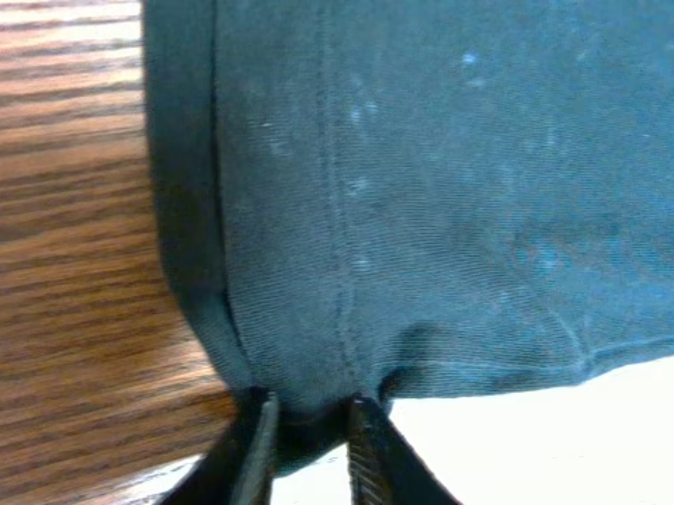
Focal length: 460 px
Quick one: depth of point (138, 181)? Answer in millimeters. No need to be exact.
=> 84
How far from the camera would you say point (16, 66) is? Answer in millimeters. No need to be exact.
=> 75
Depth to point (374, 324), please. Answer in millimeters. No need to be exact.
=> 98
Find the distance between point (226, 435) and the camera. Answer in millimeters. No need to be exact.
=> 71
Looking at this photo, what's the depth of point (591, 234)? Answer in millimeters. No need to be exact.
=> 116
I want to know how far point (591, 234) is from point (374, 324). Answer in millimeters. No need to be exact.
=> 62
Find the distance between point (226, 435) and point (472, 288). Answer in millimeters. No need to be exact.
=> 62
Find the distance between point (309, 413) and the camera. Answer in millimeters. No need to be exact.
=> 96
